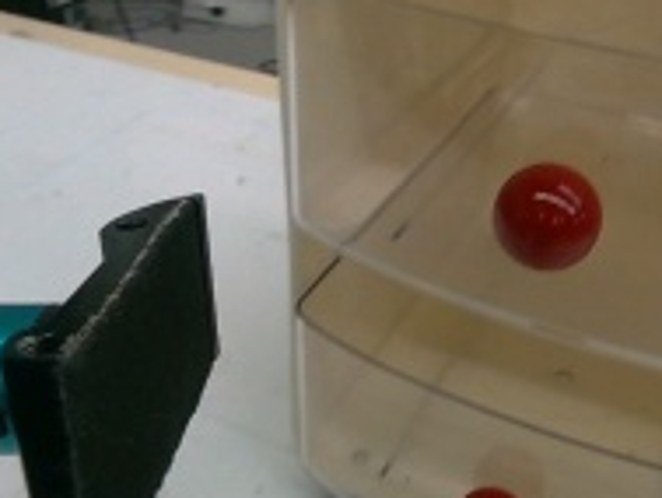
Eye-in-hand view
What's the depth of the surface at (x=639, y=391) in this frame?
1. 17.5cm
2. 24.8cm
2
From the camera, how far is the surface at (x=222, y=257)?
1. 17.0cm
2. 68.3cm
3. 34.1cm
3
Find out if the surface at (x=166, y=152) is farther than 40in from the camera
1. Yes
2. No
2
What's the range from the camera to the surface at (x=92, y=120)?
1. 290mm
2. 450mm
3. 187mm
2
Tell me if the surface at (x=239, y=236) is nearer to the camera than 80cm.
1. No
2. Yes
2
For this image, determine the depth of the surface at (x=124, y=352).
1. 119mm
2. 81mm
2
